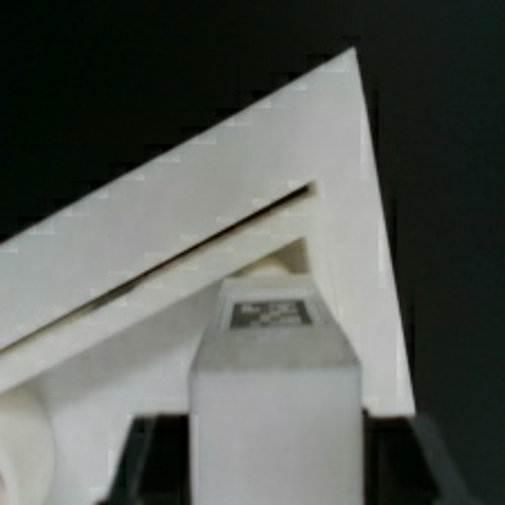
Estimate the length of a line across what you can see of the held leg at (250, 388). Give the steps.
Physical size ~ 2.9 cm
Edge pixels: (190, 388), (359, 388)
Apparent size = 359 - 190 = 169 px
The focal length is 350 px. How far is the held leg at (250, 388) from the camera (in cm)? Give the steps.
Distance = focal length * physical size / apparent size = 350 * 2.9 / 169 = 6.0 cm
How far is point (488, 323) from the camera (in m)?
0.150
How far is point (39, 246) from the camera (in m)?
0.124
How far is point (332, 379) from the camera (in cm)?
6.2
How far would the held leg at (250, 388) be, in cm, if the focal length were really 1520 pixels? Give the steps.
Distance = focal length * physical size / apparent size = 1520 * 2.9 / 169 = 26.1 cm
